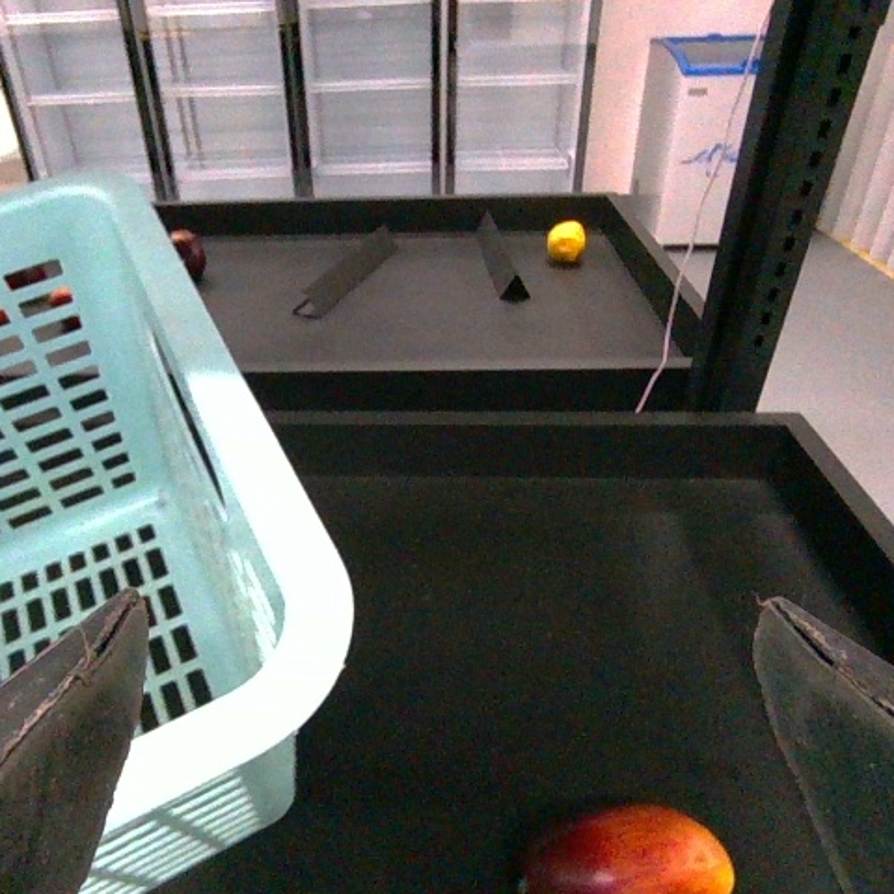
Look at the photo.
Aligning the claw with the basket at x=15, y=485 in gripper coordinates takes 21 centimeters to the left and 14 centimeters down.
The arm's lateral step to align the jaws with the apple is 12 centimeters to the right.
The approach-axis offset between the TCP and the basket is 26 centimeters.
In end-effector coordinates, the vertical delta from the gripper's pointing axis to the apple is 33 centimeters down.
